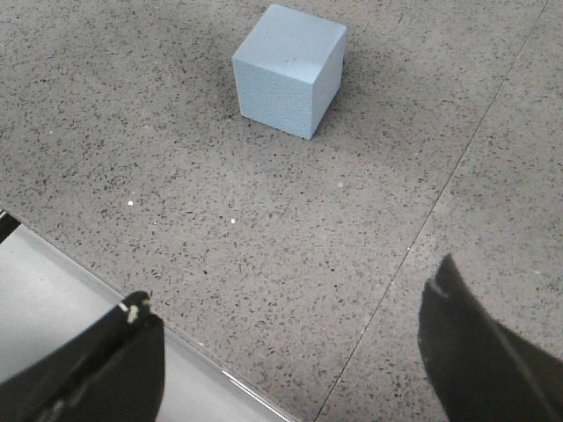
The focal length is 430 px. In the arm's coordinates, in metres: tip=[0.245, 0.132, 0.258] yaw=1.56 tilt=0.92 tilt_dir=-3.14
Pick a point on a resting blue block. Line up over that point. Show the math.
Resting blue block: pixel (289, 69)
Where the gripper would land: (296, 400)
Gap right in the image ≈ 0.003 m
Gap up in the image ≈ 0.185 m
Image right, in the arm's axes = (cos(yaw), sin(yaw)) = (cos(1.56), sin(1.56)) = (0.011, 1.000)
Image up, in the arm's axes = (-sin(yaw), cos(yaw)) = (-1.000, 0.011)
Move = gap right · image right + gap up · image up = 0.003 · (0.011, 1.000) + 0.185 · (-1.000, 0.011) = (-0.185, 0.005) m
New position = tip + move = (0.245, 0.132) + (-0.185, 0.005) = (0.060, 0.137) m
Length of the move = √((-0.185)² + 0.005²) = 0.185 m
Lined up before the move (within 0.02 m)? 0.185 ≥ 0.02, so no
